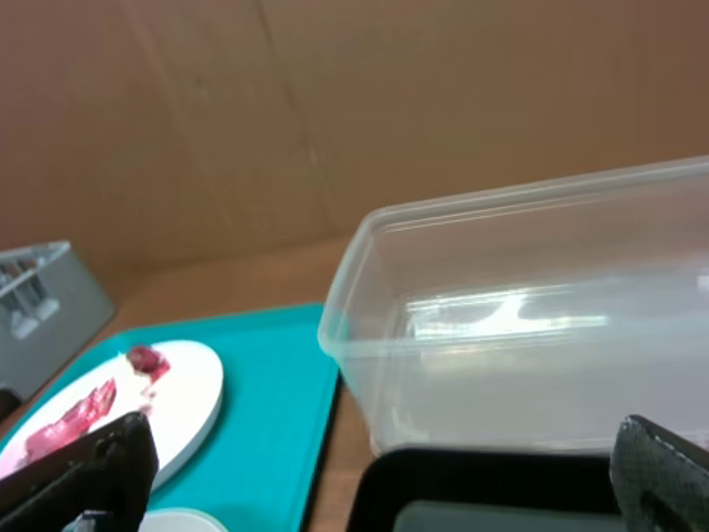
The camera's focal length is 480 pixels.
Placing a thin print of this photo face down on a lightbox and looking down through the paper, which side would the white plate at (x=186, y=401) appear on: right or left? right
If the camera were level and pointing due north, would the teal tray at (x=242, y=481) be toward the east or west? west
